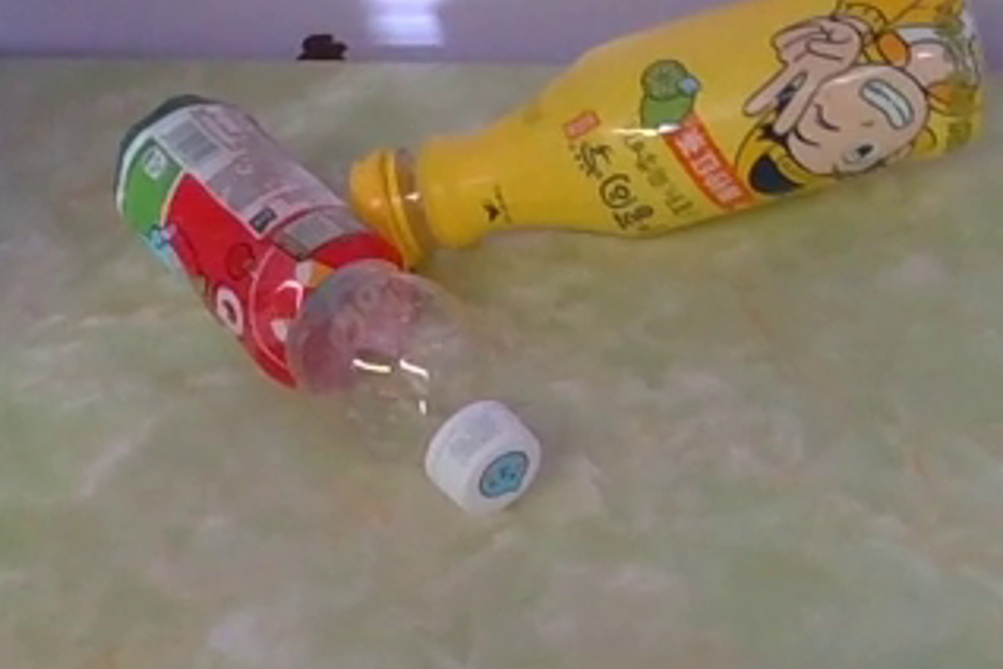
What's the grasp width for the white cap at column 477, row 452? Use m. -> 0.032 metres
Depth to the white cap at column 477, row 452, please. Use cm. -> 34.9 centimetres
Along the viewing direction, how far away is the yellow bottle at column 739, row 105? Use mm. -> 389 millimetres
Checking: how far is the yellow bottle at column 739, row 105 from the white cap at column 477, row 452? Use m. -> 0.146 metres
